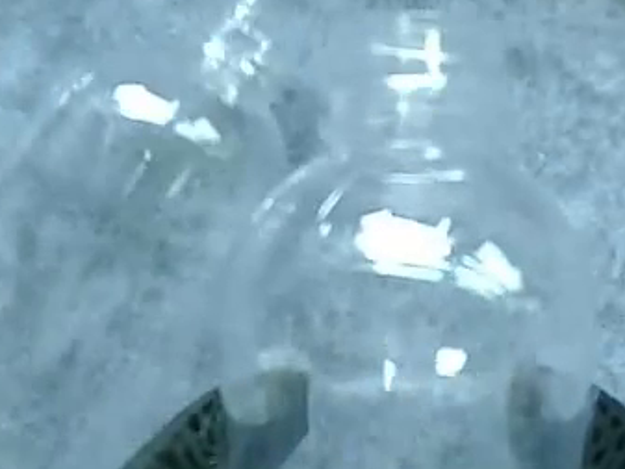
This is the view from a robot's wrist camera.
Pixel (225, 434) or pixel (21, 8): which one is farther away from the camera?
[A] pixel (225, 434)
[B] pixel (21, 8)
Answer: B
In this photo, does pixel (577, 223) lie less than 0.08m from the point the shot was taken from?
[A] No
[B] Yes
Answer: A
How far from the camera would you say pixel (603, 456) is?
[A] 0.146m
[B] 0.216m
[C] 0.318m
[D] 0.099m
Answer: D
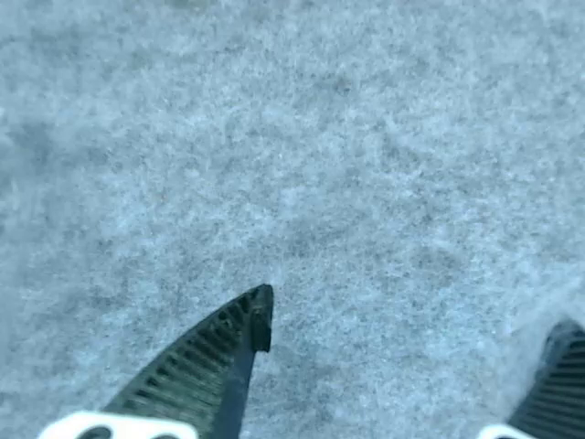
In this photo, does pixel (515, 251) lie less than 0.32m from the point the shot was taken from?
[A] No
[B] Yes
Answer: B
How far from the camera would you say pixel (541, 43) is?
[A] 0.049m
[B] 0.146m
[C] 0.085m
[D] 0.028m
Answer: B
